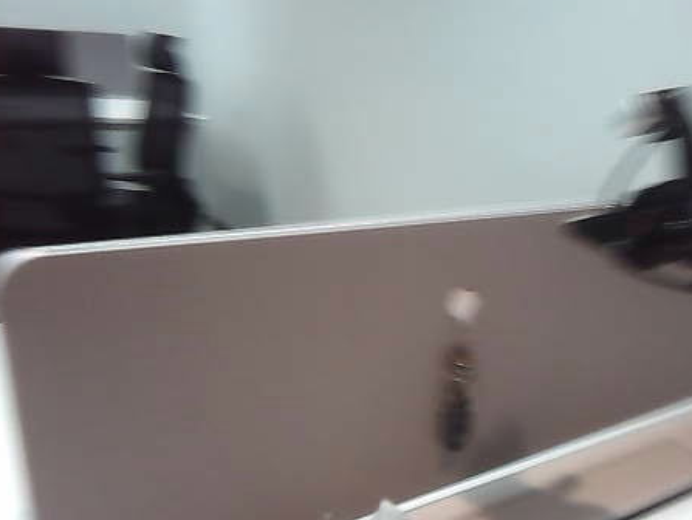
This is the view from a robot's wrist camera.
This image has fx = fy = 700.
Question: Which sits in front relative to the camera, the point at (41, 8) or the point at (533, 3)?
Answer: the point at (533, 3)

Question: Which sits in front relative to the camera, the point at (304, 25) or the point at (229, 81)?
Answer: the point at (304, 25)

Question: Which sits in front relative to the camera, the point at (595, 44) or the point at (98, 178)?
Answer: the point at (595, 44)

